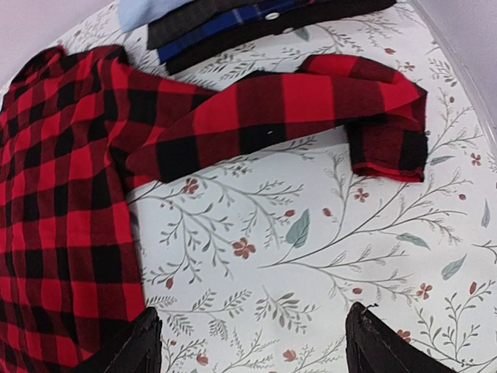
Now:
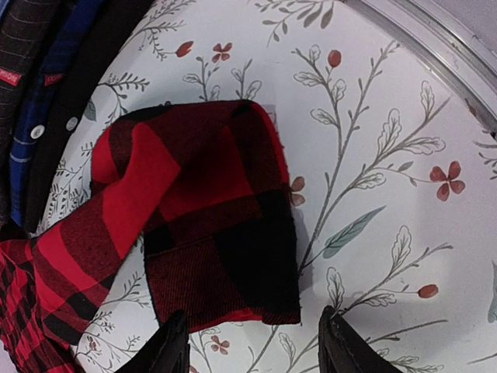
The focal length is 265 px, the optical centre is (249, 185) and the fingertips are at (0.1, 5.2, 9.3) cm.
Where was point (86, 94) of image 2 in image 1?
[308, 23]
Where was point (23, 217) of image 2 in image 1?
[177, 57]
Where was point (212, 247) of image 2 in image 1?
[401, 134]
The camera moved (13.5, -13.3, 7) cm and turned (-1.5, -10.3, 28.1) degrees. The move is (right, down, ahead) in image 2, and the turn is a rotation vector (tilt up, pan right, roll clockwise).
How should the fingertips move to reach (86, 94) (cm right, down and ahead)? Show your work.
Match in image 1: (308, 23)
Lens distortion: too large to triangulate
Depth ≈ 16.4 cm
Right of the camera ≈ -12.2 cm
Down from the camera ≈ -6.8 cm
From the fingertips = (right, down, depth) - fingertips = (-12.2, -6.8, 16.4) - (0.1, 5.2, 9.3) = (-12.3, -12.0, 7.1) cm
Between the fingers? no
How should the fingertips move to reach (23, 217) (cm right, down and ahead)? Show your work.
Match in image 1: (177, 57)
Lens distortion: too large to triangulate
Depth ≈ 19.7 cm
Right of the camera ≈ -22.7 cm
Down from the camera ≈ 3.3 cm
From the fingertips = (right, down, depth) - fingertips = (-22.7, 3.3, 19.7) - (0.1, 5.2, 9.3) = (-22.8, -1.9, 10.4) cm
Between the fingers? no
